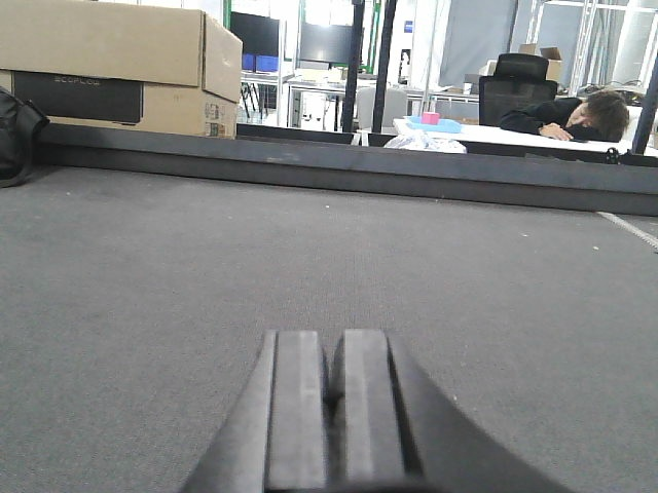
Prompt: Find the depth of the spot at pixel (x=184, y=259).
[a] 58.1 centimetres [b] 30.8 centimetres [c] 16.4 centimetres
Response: a

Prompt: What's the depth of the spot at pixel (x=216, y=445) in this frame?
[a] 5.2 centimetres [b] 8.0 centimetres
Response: b

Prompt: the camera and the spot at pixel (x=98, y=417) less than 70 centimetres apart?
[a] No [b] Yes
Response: b

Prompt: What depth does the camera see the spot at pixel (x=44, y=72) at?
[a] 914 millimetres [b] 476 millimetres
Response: a

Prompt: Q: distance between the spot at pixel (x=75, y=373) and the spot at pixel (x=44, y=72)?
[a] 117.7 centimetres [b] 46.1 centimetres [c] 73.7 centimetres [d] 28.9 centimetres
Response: c

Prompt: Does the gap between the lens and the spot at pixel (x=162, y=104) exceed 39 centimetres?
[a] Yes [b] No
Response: a

